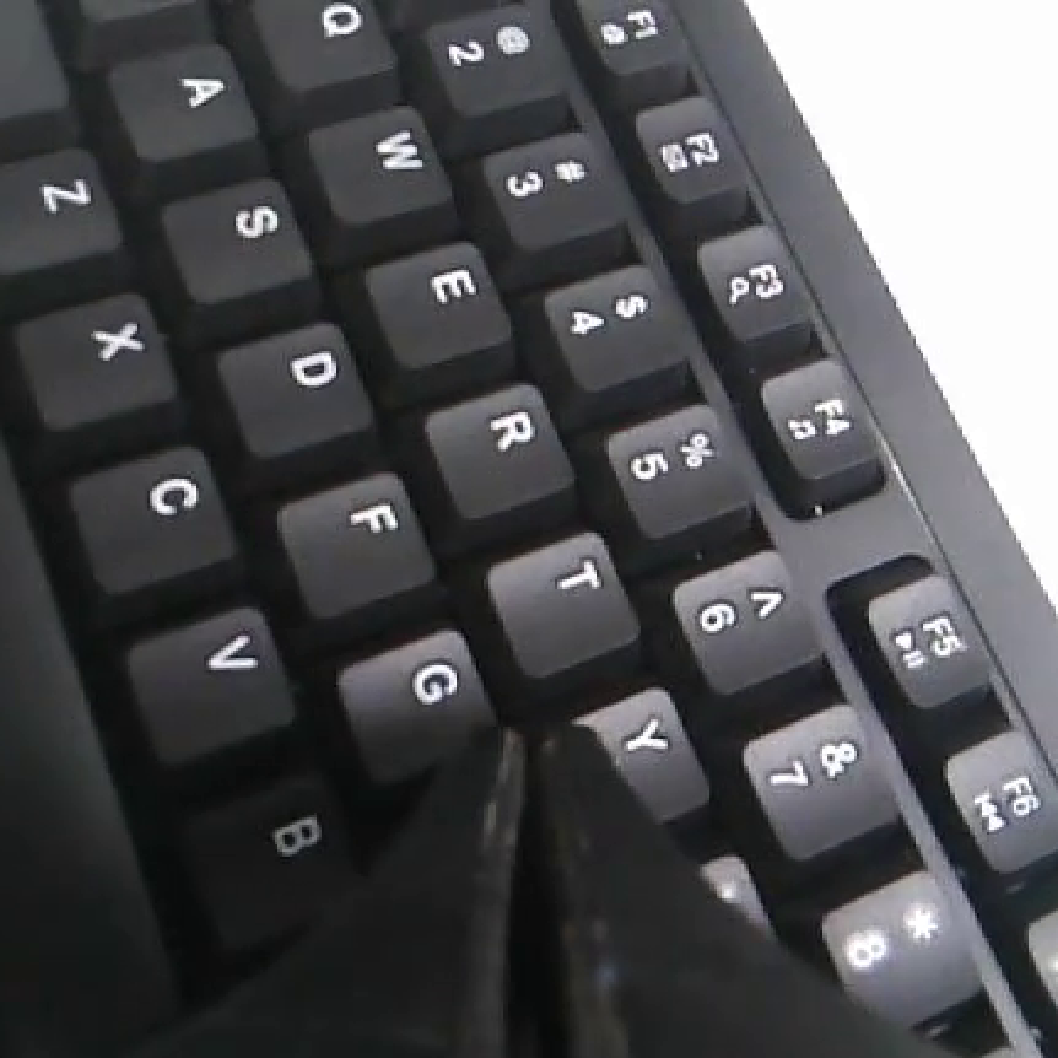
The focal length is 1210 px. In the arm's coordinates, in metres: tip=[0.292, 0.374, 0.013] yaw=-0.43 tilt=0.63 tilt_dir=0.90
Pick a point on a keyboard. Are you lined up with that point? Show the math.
Keyboard: pixel (261, 398)
Spot straight below the gripper: (516, 878)
Offset right in the picture ~ -0.029 m
Offset up in the picture ~ 0.051 m
Picture right, in the arm's axes = (cos(yaw), sin(yaw)) = (cos(-0.43), sin(-0.43)) = (0.909, -0.417)
Picture up, in the arm's axes = (-sin(yaw), cos(yaw)) = (0.417, 0.909)
Move = offset right * picture right + offset up * picture up = -0.029 * (0.909, -0.417) + 0.051 * (0.417, 0.909) = (-0.005, 0.058) m
Target = tip + move = (0.292, 0.374) + (-0.005, 0.058) = (0.287, 0.432) m
Distance to move = sqrt((-0.005)**2 + 0.058**2) = 0.058 m
Lined up (within 0.02 m)? 0.058 >= 0.02, so no
